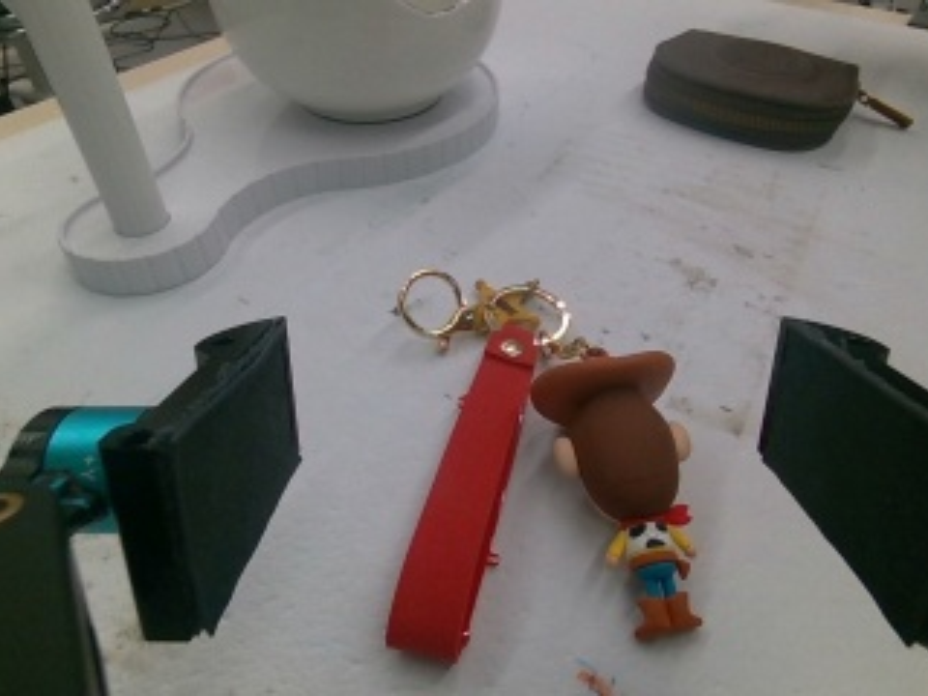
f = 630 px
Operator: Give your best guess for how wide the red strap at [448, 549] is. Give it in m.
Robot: 0.016m
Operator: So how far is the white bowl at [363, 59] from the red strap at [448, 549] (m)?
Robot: 0.213m
